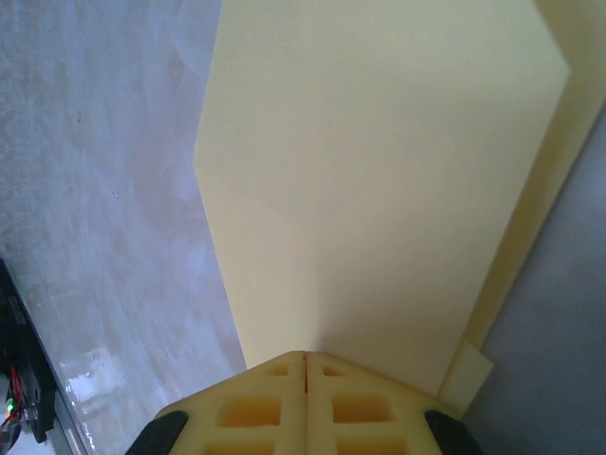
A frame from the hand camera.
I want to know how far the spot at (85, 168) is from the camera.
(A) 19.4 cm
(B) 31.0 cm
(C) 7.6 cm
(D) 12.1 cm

(A) 19.4 cm

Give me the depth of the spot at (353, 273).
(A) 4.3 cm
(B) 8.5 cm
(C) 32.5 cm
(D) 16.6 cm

(B) 8.5 cm

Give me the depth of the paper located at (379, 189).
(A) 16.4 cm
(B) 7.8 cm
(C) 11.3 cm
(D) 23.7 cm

(B) 7.8 cm

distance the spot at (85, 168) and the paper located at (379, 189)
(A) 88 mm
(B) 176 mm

(B) 176 mm

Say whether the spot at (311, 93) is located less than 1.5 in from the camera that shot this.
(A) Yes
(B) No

(B) No

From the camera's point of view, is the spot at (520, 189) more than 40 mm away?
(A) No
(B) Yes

(B) Yes

